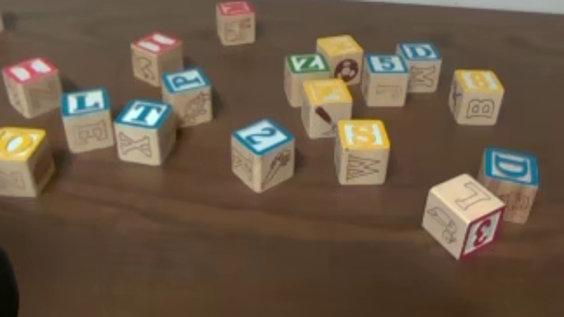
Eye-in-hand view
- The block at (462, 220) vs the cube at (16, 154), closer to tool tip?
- The block is the nearer one.
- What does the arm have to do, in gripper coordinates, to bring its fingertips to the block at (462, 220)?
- Move 0.085 m to the right, 0.112 m down and 0.168 m forward.
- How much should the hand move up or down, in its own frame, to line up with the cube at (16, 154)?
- In gripper coordinates, the vertical correction needed to align with the cube at (16, 154) is 0.098 m down.
